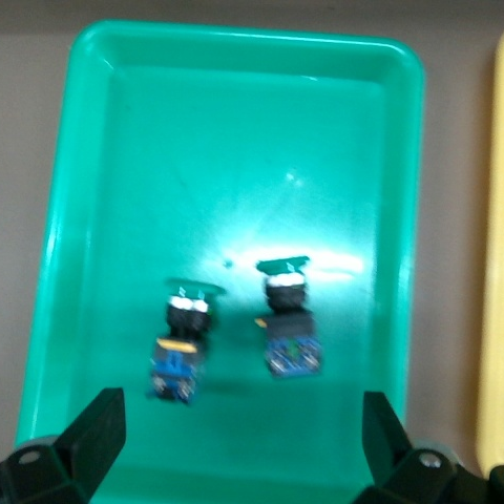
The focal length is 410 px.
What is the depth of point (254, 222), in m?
0.299
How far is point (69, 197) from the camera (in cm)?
28.6
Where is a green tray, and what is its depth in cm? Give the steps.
Location: (222, 149)
Opposite edges: (44, 257), (410, 280)
Span in pixels = √((410 - 44)² + (280 - 257)²) = 367 px
Real span ≈ 24.8 cm
Depth = focal length × real span / span in pixels = 410 × 24.8 / 367 = 27.7 cm
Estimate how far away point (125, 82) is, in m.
0.310
